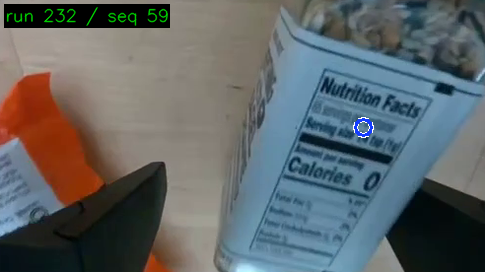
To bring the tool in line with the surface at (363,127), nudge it right.
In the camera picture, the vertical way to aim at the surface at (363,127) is up.
